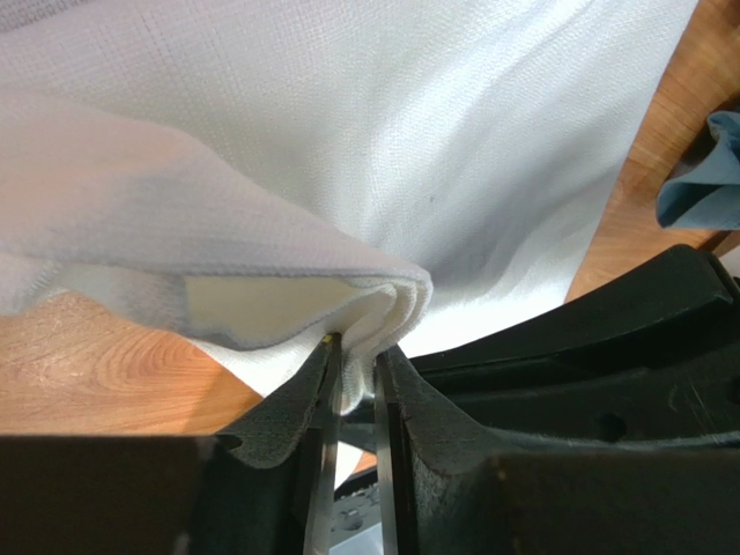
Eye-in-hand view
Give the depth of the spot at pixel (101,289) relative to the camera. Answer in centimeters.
10.4 cm

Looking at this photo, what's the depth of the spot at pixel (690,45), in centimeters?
19.8 cm

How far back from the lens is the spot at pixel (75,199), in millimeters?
82 mm

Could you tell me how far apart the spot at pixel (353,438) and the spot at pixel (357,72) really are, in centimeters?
10.1 cm

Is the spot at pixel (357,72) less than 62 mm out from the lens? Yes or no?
no

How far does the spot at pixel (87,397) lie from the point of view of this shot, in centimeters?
14.6 cm

